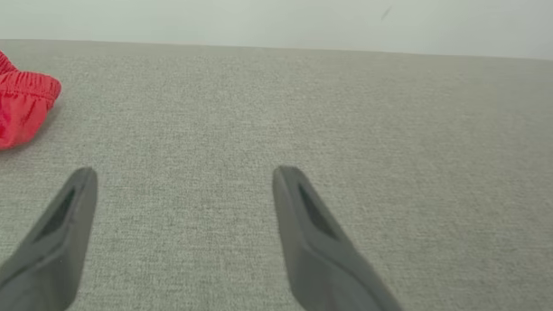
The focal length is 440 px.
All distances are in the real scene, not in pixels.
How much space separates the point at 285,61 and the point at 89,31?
323 mm

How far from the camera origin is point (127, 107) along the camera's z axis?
12.16 inches

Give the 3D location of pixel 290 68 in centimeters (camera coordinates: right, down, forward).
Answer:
(1.1, -7.9, 41.1)

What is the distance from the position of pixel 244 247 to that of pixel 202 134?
9.8 centimetres

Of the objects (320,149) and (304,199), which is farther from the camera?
(320,149)

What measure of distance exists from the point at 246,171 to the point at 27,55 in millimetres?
268

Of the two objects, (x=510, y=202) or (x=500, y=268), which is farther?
(x=510, y=202)

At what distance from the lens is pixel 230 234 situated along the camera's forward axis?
226 mm

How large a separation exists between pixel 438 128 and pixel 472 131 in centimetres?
2.3

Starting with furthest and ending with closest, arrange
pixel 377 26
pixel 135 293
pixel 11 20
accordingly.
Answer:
pixel 377 26
pixel 11 20
pixel 135 293

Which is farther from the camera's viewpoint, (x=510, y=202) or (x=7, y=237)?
(x=510, y=202)

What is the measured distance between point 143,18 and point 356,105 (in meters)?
0.368

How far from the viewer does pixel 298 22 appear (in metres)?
0.634

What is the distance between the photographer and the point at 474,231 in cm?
25.8

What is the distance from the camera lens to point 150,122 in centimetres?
29.6

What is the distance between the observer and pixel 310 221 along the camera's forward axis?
0.096m

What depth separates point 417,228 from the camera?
253 millimetres

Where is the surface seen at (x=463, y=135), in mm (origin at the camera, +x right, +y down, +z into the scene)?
(128, -14, 338)

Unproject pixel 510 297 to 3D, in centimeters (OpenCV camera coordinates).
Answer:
(10.8, 6.8, 22.9)

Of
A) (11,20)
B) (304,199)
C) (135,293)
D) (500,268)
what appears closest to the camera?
(304,199)

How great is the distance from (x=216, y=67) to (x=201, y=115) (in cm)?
9.4

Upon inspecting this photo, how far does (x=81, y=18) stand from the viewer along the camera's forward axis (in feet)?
1.868

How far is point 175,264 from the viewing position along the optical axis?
0.206 metres
